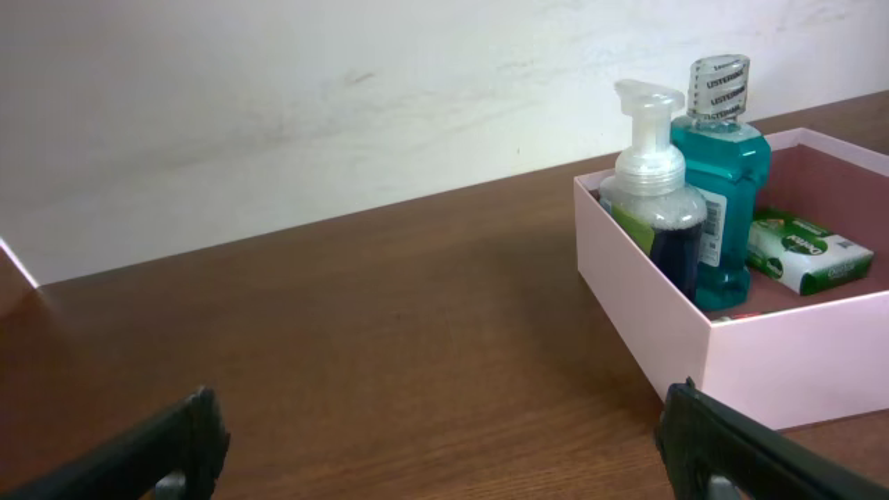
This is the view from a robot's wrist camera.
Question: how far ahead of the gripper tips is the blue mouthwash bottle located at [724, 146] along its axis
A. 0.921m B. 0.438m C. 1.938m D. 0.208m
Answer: D. 0.208m

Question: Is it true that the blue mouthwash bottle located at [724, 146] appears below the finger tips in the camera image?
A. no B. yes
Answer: A. no

